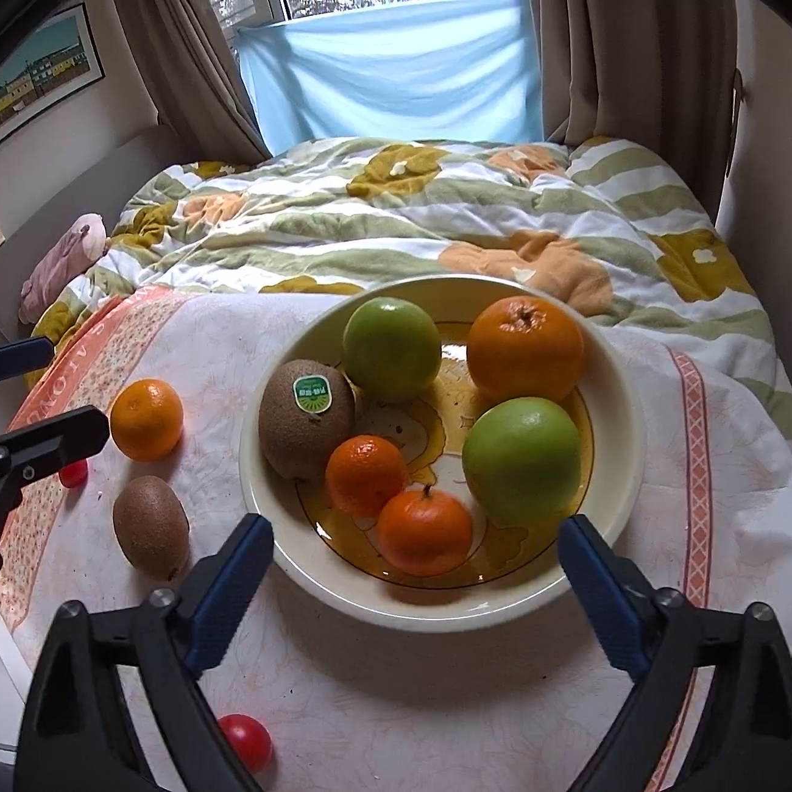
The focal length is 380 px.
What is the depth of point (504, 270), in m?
0.536
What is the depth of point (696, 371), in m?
0.189
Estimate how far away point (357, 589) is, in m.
0.139
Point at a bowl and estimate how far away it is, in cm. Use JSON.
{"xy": [512, 573], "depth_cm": 14.7}
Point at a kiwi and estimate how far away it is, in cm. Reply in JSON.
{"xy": [298, 438], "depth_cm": 16.5}
